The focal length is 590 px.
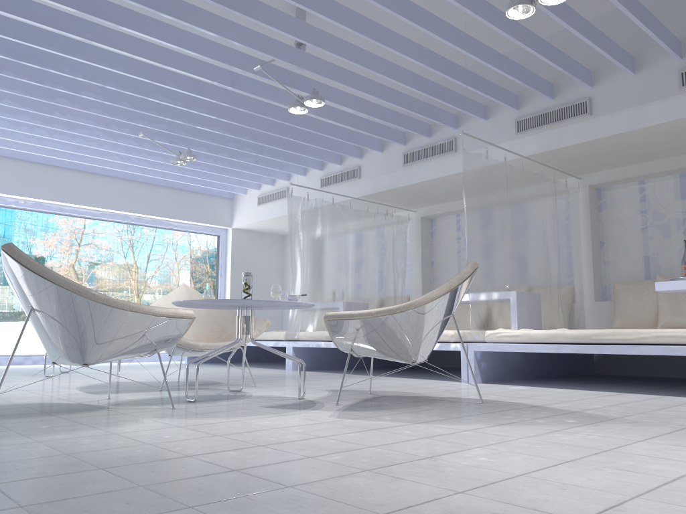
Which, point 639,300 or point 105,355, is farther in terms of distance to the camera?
point 639,300

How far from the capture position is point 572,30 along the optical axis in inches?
162

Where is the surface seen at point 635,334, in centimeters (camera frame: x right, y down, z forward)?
(180, 48, 365)

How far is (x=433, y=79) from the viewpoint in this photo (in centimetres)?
633

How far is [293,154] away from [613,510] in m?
6.45

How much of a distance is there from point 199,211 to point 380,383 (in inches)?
204

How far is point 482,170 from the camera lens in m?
4.88

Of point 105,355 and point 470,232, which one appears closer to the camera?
point 105,355

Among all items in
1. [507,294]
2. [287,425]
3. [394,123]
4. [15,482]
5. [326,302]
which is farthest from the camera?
[326,302]

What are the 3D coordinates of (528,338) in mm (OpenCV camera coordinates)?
(1303, 577, 4178)

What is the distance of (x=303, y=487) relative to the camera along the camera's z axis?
1354mm

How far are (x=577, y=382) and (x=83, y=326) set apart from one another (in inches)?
144

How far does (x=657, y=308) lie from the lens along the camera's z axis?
5301 mm

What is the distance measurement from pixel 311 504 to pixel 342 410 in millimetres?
1594

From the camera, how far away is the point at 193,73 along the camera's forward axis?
4.83m

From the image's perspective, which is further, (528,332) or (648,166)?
(648,166)

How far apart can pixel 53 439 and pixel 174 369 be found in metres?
4.37

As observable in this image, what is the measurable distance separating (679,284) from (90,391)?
404 cm

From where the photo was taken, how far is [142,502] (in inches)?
48.4

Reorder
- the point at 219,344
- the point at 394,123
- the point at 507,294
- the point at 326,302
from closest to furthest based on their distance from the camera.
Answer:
the point at 219,344, the point at 507,294, the point at 394,123, the point at 326,302

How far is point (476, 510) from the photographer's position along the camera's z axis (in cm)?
118

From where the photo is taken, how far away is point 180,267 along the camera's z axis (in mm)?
10383

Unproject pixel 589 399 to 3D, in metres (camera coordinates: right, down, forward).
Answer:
(1.38, 0.80, 3.32)
